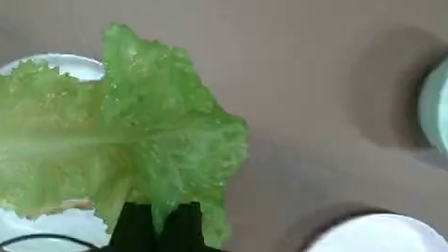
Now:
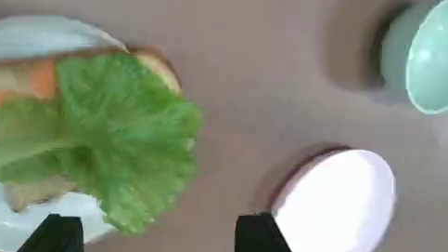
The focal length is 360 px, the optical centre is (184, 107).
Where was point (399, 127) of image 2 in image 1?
out of view
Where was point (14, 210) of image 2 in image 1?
[28, 217]
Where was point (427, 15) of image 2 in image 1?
out of view
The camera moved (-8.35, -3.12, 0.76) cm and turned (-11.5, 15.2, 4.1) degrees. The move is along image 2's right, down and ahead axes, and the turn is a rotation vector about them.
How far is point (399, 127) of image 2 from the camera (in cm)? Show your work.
Match in image 1: out of view, so can't triangulate
Depth by eye ≈ 43.4 cm
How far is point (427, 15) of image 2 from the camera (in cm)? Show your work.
Match in image 1: out of view, so can't triangulate
Depth by eye ≈ 32.8 cm
